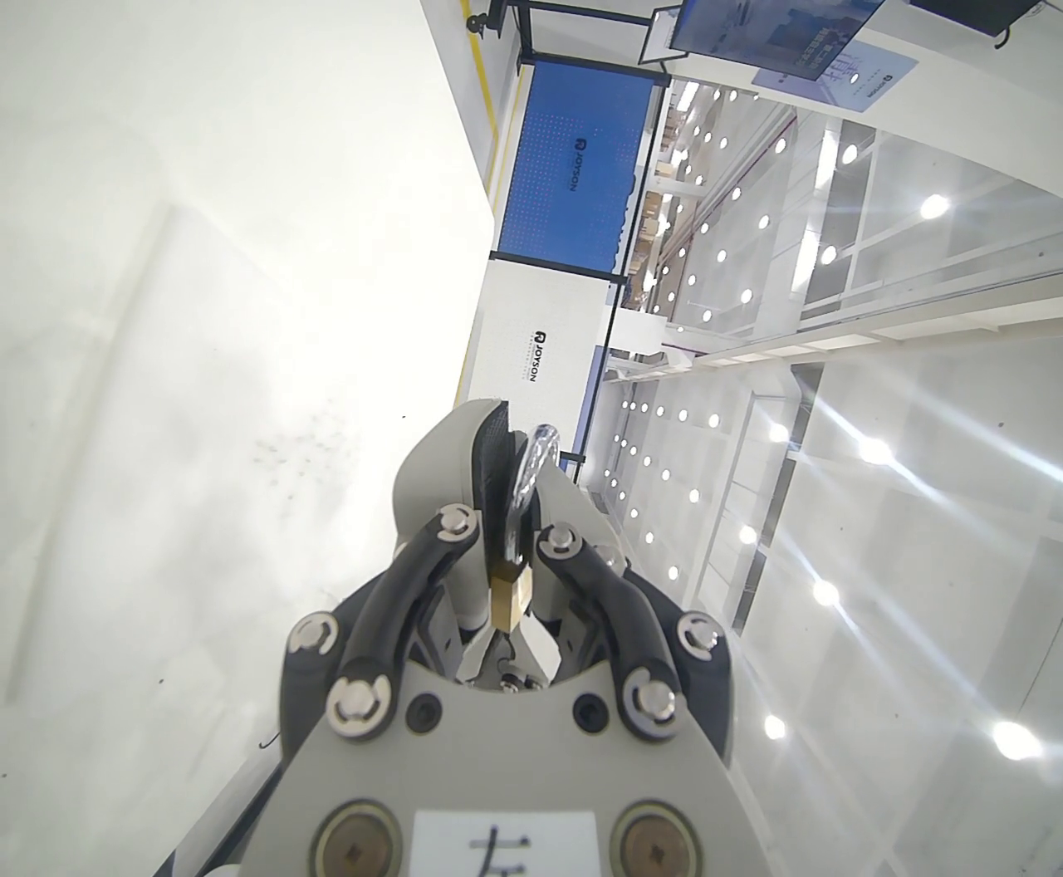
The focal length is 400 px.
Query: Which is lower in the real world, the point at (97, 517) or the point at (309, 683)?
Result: The point at (97, 517).
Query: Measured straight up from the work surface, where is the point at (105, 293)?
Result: 0.0 centimetres.
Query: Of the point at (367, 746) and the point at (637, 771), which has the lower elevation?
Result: The point at (367, 746).
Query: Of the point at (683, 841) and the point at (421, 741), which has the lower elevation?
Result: The point at (421, 741).
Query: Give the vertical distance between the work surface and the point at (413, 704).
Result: 14.7 centimetres.
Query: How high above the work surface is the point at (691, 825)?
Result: 18.8 centimetres.
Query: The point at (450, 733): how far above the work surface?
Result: 15.4 centimetres.
